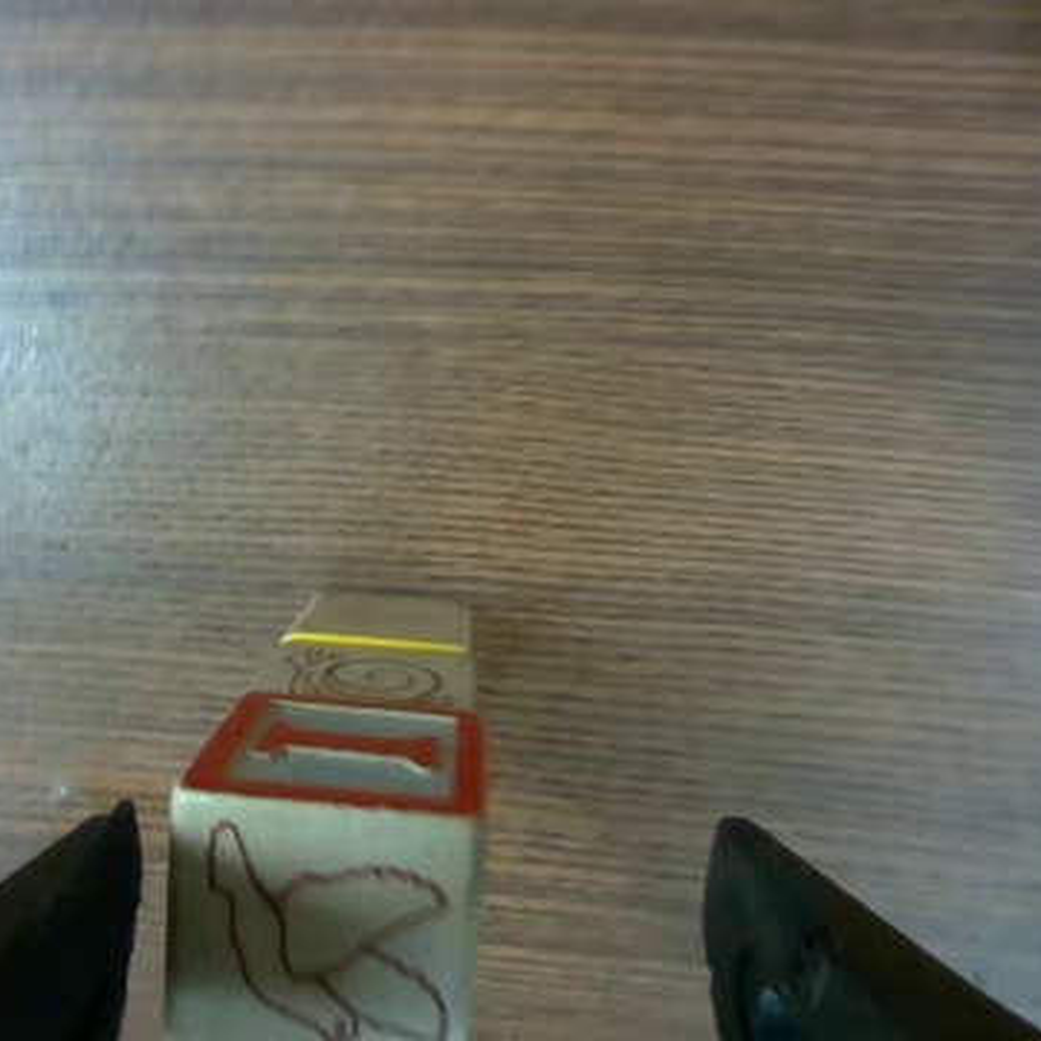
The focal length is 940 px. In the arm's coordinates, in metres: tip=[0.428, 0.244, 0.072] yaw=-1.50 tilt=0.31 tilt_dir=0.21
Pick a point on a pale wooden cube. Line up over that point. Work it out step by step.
Pale wooden cube: pixel (325, 857)
Going straight down, the gripper lands at: (420, 862)
Error right in the image ≈ -0.009 m
Error up in the image ≈ 0.004 m
Image right, in the arm's axes = (cos(yaw), sin(yaw)) = (cos(-1.50), sin(-1.50)) = (0.071, -0.997)
Image up, in the arm's axes = (-sin(yaw), cos(yaw)) = (0.997, 0.071)
Move = error right × image right + error up × image up = -0.009 × (0.071, -0.997) + 0.004 × (0.997, 0.071) = (0.003, 0.009) m
Goal = tip + move = (0.428, 0.244) + (0.003, 0.009) = (0.431, 0.253) m
Length of the move = √(0.003² + 0.009²) = 0.009 m
Already lined up (within 0.02 m)? 0.009 < 0.02, so yes
